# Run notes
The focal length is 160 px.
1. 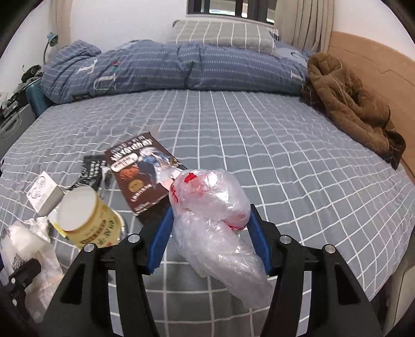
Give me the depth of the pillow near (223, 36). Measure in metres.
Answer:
Approx. 0.632m.
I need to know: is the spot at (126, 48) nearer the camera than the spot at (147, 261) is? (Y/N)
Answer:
N.
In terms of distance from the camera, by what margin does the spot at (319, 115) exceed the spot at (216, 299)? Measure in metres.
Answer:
Approx. 0.451m.
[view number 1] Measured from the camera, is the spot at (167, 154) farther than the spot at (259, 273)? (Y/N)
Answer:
Y.
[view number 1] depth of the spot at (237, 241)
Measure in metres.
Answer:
Approx. 0.081m.
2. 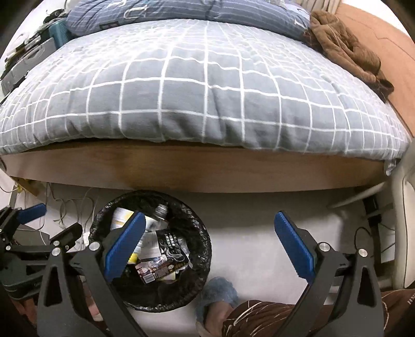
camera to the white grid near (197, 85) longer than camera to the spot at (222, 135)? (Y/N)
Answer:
N.
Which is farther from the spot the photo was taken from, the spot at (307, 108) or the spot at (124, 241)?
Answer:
The spot at (307, 108).
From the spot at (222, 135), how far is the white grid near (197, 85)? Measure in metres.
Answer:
Approx. 0.064m.
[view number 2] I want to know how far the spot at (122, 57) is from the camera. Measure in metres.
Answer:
Approx. 0.163m.
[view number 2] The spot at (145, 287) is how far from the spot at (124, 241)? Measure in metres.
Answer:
Approx. 0.377m.
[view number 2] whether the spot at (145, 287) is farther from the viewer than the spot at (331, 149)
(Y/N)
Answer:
Y.
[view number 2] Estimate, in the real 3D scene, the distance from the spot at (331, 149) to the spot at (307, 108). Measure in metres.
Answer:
Approx. 0.081m.
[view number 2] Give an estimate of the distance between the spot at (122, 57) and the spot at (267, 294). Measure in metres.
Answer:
Approx. 0.787m.
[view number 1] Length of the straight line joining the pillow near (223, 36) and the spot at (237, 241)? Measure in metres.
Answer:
Approx. 0.928m.
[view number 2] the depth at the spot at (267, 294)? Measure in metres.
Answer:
Approx. 0.446m.
